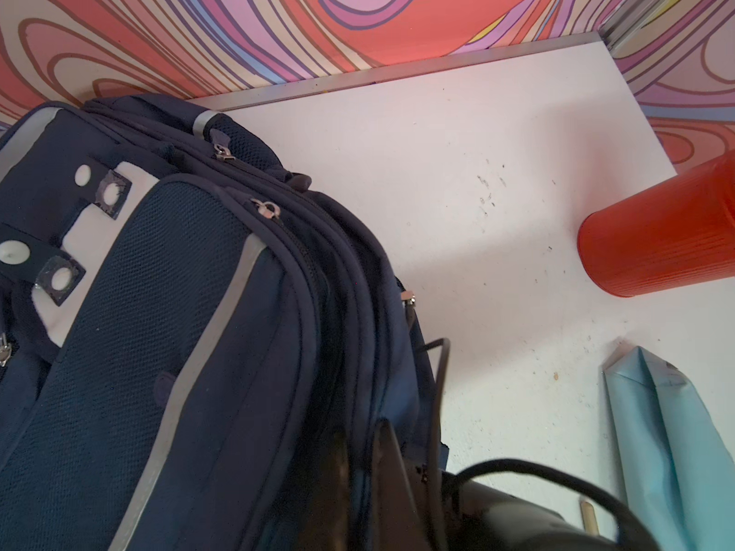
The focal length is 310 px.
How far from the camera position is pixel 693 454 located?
0.315m

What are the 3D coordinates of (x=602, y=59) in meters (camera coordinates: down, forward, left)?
(-0.309, 0.495, -0.356)

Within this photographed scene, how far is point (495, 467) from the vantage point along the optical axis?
157 millimetres

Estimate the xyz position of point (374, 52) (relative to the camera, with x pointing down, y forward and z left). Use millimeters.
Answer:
(-271, 398, -7)

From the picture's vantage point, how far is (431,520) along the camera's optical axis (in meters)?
0.076

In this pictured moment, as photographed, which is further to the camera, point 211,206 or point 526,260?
point 526,260

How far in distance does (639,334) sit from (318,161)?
0.428 metres

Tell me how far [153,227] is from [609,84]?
2.053ft

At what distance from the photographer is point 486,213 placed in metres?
0.386

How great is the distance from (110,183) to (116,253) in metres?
0.080

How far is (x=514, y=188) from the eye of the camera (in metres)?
0.403

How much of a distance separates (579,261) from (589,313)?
0.198ft

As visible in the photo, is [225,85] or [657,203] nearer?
[657,203]

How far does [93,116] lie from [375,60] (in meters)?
0.329

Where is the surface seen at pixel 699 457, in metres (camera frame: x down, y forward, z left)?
(0.159, 0.314, -0.307)

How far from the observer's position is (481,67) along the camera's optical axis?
0.439 metres

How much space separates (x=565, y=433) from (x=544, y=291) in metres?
0.143

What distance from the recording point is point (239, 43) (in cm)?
31.9

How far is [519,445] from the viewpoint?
0.332 metres

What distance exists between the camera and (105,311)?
0.170 m

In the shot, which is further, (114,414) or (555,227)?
(555,227)
